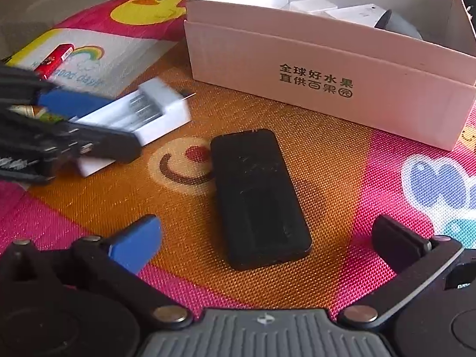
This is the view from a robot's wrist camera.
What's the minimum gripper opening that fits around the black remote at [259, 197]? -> about 40 millimetres
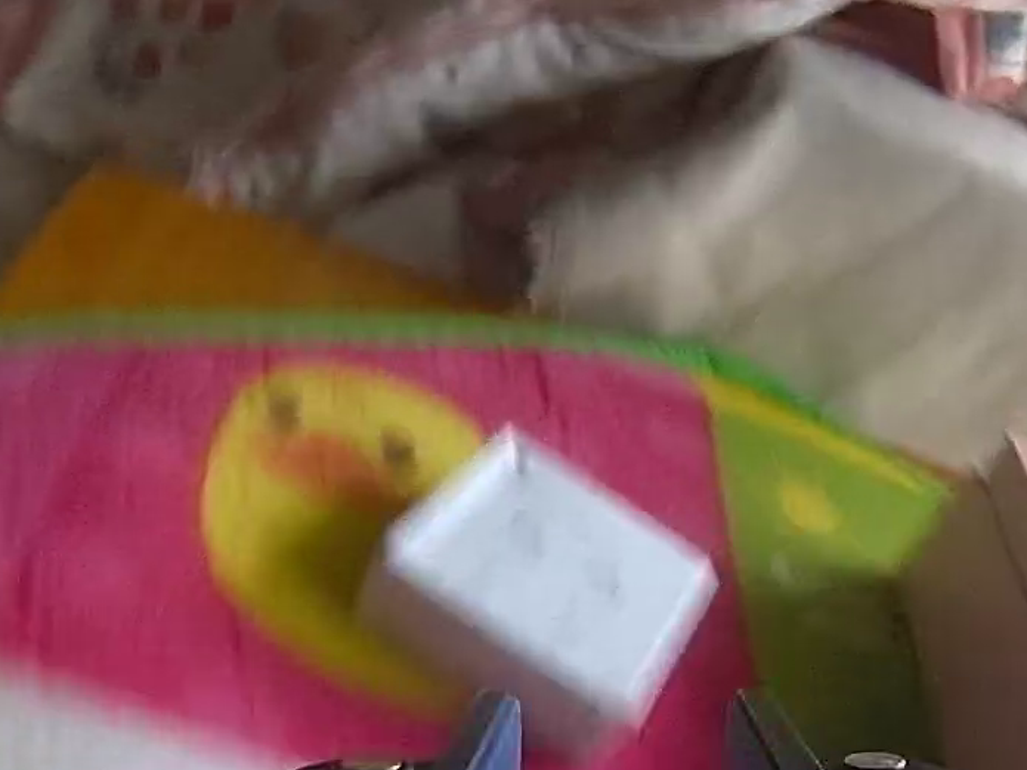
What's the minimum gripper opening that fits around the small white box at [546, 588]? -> about 73 millimetres
